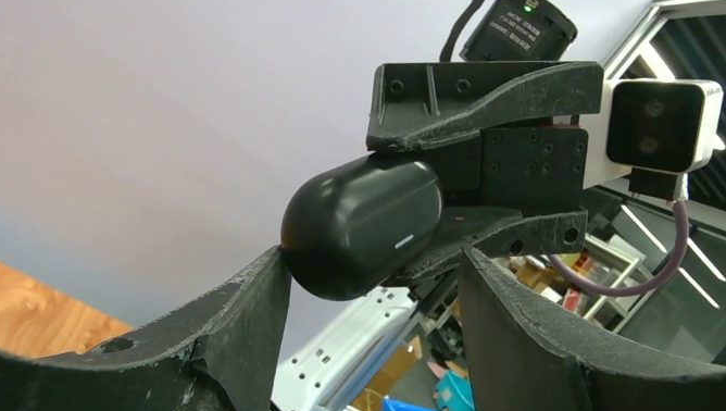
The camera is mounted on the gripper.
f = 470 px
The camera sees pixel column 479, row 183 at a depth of 23.0 cm.
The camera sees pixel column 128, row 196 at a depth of 68.3 cm.
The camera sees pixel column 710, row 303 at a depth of 403.8 cm.
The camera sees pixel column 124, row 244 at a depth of 70.0 cm.
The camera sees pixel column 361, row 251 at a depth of 13.2 cm.
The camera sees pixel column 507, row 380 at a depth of 9.4 cm.
